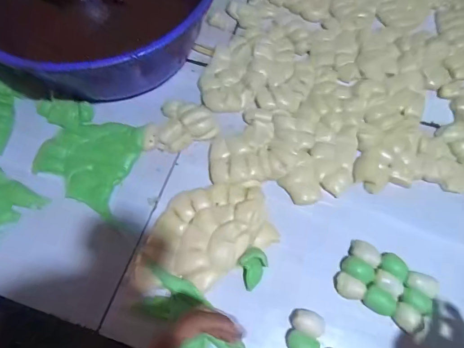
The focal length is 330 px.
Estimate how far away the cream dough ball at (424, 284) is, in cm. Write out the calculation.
Endpoints: (407, 276), (439, 292)
Real span ≈ 5.0 cm
Span in the image = √((439 − 407)² + (292 − 276)²) = 36 px
Depth = focal length × real span / span in the image = 330 × 5.0 / 36 = 45.8 cm
